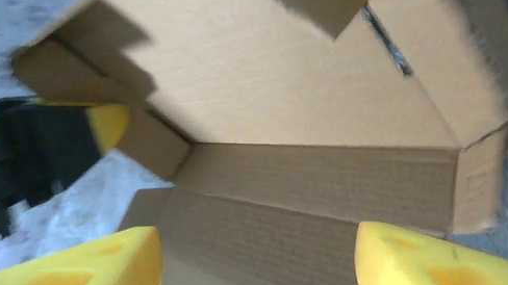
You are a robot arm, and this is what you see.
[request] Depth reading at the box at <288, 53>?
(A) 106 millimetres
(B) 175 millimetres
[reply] (B)
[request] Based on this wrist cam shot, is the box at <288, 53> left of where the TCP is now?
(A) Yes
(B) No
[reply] (B)
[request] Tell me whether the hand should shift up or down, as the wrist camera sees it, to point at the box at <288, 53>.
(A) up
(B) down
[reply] (A)
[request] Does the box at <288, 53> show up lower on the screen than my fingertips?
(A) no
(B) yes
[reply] (A)
